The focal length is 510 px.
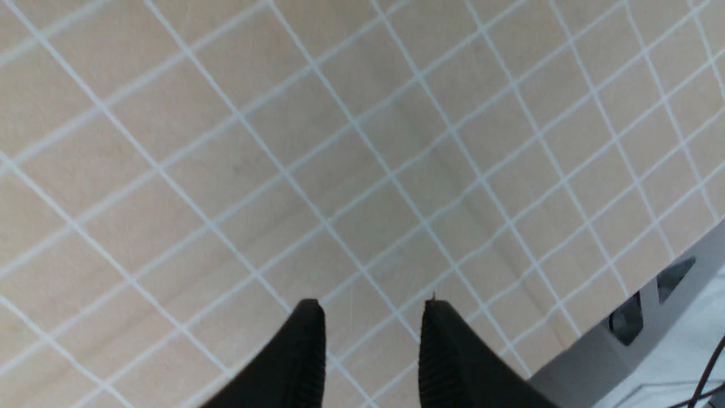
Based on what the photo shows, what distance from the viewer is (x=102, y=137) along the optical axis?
24.2 cm

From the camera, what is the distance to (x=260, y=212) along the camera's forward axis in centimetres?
27.5

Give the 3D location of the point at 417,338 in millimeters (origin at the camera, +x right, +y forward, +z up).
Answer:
(34, 328, -82)

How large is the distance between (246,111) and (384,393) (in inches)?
7.67

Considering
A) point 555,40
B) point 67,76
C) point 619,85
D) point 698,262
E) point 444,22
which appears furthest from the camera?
point 698,262

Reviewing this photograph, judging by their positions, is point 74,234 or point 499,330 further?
point 499,330

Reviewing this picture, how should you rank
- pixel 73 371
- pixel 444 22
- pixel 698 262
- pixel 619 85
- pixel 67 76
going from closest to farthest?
pixel 67 76 → pixel 73 371 → pixel 444 22 → pixel 619 85 → pixel 698 262

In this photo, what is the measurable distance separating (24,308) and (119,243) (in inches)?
2.07

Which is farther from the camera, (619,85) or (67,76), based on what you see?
(619,85)

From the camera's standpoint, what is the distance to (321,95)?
0.896ft

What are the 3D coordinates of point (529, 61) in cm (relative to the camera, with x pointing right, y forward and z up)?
(10.0, 31.2, 9.1)

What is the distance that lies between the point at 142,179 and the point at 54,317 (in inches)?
3.14

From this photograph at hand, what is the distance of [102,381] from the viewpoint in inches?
10.47

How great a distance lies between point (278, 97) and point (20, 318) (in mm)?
165

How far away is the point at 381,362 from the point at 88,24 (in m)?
0.243

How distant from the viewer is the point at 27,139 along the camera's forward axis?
0.232 meters

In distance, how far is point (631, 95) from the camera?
0.344 meters

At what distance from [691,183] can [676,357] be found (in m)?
0.228

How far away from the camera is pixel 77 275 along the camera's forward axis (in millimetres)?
251

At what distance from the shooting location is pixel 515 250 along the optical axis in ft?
1.112

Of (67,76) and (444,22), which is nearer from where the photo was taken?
(67,76)

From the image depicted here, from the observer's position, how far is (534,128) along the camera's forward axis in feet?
1.060

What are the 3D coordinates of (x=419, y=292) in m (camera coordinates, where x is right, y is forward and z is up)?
(0.035, 0.320, -0.051)
